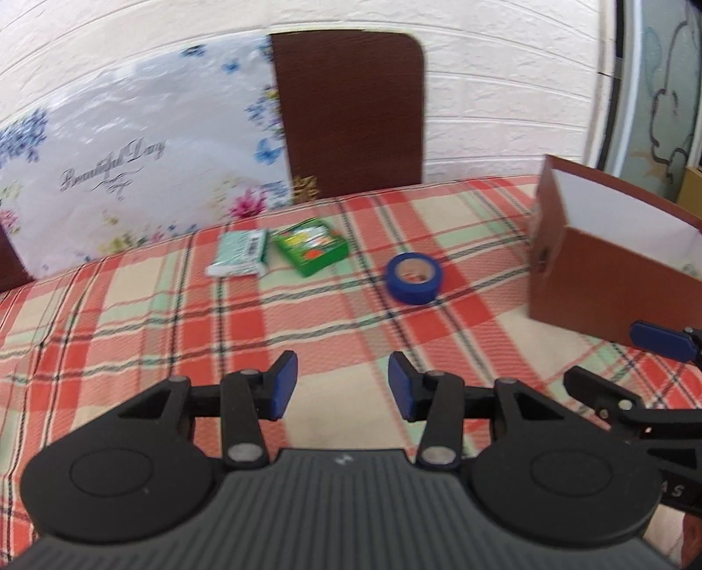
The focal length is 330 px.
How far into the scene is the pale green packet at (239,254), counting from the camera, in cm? About 30.8 centimeters
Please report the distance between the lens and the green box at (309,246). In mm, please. About 321 millimeters
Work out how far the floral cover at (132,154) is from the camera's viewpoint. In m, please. About 0.317 meters
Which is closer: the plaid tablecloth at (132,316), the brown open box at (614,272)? The brown open box
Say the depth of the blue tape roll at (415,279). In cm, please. About 28.8 centimeters
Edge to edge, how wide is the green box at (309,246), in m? About 0.060 meters
